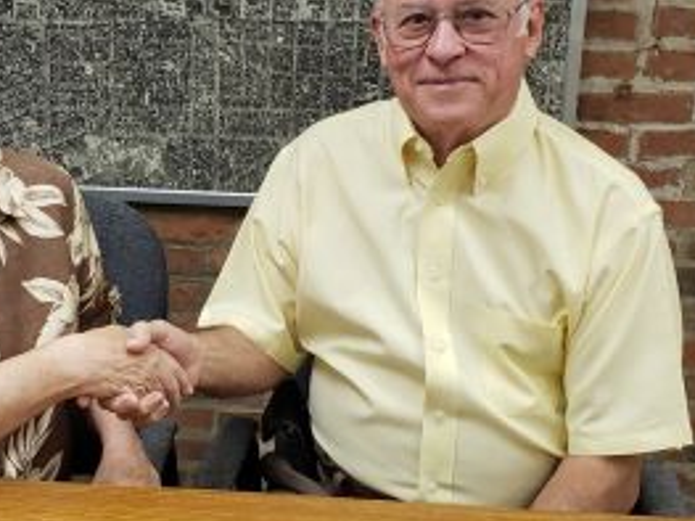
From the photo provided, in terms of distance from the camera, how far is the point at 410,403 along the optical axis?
1849 millimetres

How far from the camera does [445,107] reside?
1757 mm

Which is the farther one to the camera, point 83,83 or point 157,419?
point 83,83

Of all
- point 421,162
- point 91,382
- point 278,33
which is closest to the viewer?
point 91,382

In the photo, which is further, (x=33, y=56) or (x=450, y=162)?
(x=33, y=56)

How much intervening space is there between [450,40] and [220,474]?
744mm

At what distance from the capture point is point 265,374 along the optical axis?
1987mm

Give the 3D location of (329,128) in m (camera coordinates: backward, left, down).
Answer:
(-1.95, 0.03, -0.23)

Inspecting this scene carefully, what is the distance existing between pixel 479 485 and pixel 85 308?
0.70 meters

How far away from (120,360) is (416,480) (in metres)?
0.54

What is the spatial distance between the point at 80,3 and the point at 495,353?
112 cm

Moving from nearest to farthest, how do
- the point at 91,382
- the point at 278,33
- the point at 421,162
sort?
the point at 91,382 < the point at 421,162 < the point at 278,33

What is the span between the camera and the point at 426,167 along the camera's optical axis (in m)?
1.85

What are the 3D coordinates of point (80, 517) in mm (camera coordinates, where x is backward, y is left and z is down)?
(-1329, 313, 301)

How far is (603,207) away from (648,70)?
28.2 inches

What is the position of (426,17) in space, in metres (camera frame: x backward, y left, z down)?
(-1.71, -0.12, -0.36)

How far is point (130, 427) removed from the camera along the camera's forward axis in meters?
1.86

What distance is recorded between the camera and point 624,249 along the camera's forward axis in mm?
1757

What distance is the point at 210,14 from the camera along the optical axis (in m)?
2.29

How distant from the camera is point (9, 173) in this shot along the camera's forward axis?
5.85 feet

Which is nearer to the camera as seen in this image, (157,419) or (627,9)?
(157,419)

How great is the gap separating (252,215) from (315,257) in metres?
0.15

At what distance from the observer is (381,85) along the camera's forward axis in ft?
7.74
